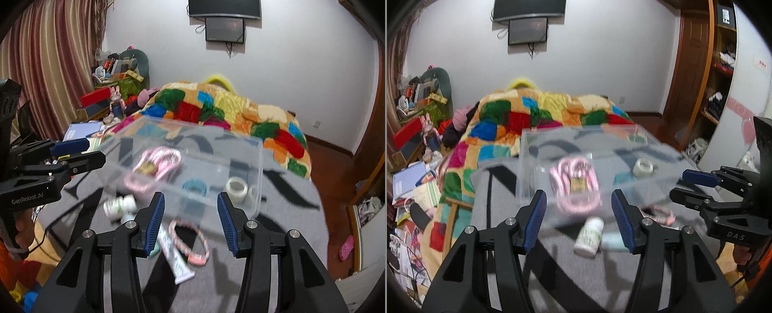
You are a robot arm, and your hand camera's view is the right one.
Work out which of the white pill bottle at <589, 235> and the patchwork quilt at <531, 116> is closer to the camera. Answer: white pill bottle
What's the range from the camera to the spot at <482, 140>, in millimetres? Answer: 506
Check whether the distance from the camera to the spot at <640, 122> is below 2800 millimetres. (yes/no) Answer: yes
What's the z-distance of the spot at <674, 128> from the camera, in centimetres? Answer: 199.5
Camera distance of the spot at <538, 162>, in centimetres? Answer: 30.3
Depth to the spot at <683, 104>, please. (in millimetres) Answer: 1718
